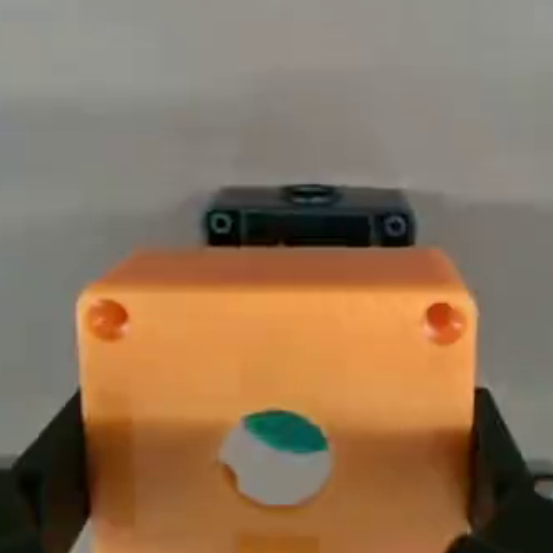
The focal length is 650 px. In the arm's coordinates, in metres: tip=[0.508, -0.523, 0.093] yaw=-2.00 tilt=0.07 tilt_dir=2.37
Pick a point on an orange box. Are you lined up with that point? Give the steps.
Orange box: pixel (356, 341)
Going straight down, the gripper lands at: (288, 402)
Gap right in the image ~ 0.016 m
Gap up in the image ~ 0.029 m
Image right, in the arm's axes = (cos(yaw), sin(yaw)) = (cos(-2.00), sin(-2.00)) = (-0.416, -0.909)
Image up, in the arm's axes = (-sin(yaw), cos(yaw)) = (0.909, -0.416)
Move = gap right * image right + gap up * image up = 0.016 * (-0.416, -0.909) + 0.029 * (0.909, -0.416) = (0.020, -0.027) m
New position = tip + move = (0.508, -0.523) + (0.020, -0.027) = (0.528, -0.550) m
Distance to move = sqrt(0.020**2 + (-0.027)**2) = 0.034 m
Lined up (within 0.02 m)? 0.034 >= 0.02, so no
